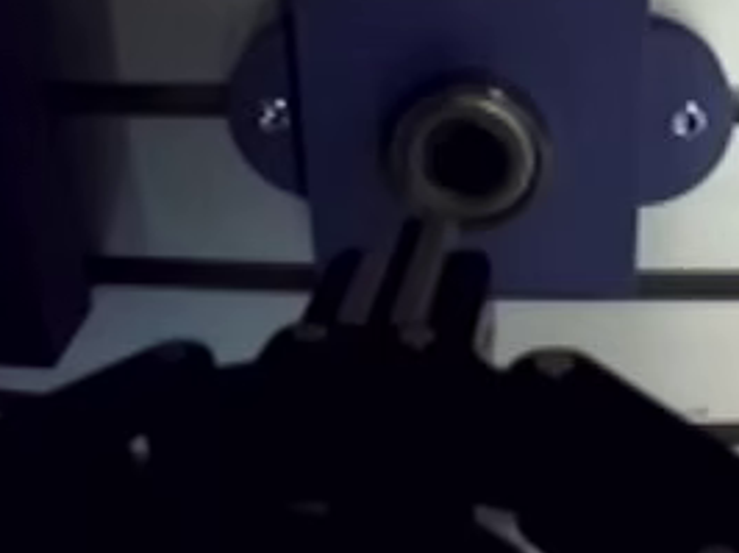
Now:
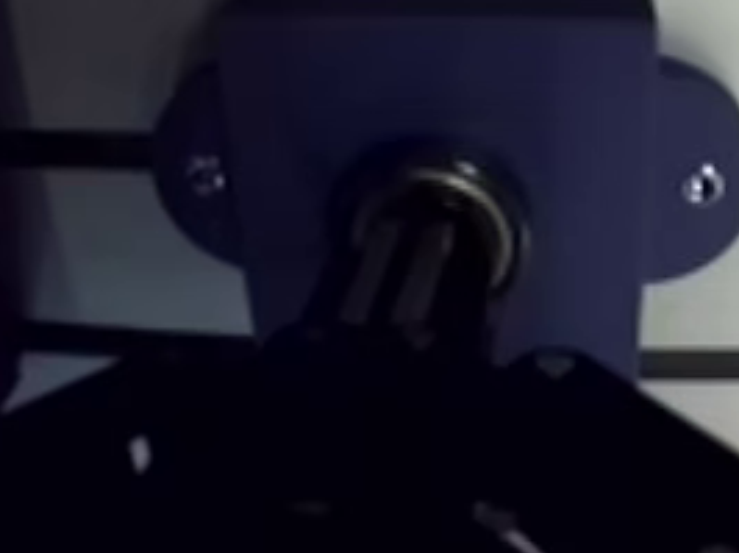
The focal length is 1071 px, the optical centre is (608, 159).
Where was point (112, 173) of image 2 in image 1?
[189, 119]
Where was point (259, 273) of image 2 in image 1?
[320, 204]
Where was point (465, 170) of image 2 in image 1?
[496, 96]
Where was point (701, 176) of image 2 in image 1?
[686, 112]
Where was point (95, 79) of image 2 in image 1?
[177, 37]
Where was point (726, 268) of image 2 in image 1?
[709, 194]
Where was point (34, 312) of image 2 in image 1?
[107, 248]
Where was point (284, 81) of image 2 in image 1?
[349, 29]
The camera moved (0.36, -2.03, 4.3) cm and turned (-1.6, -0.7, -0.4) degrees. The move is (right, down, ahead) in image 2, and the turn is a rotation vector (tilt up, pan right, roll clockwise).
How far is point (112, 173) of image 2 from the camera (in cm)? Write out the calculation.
In image 1: (189, 119)
Lens distortion: too large to triangulate
Depth by eye ≈ 20.8 cm
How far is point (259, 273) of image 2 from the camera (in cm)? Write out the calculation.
In image 1: (320, 204)
Lens distortion: too large to triangulate
Depth by eye ≈ 18.8 cm
